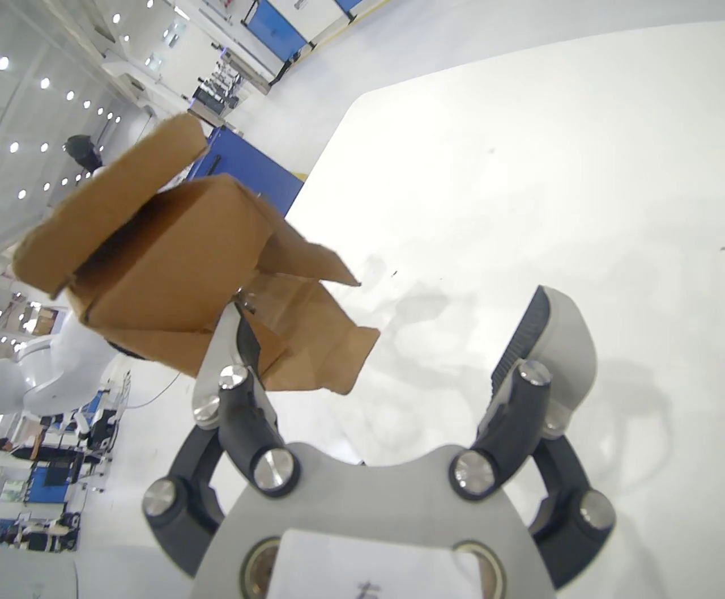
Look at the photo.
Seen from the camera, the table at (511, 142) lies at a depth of 34 cm.
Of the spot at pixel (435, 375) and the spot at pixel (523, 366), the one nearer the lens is the spot at pixel (523, 366).
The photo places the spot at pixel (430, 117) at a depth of 47 cm.
